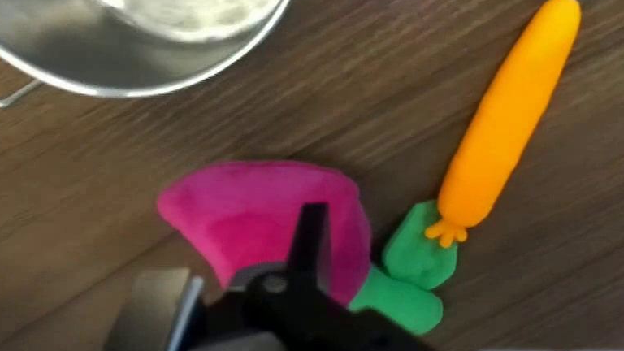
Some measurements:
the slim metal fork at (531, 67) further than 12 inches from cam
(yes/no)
No.
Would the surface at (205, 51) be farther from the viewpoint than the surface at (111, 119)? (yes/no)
No.
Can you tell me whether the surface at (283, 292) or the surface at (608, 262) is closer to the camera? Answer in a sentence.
It looks like the surface at (283, 292) is nearer.
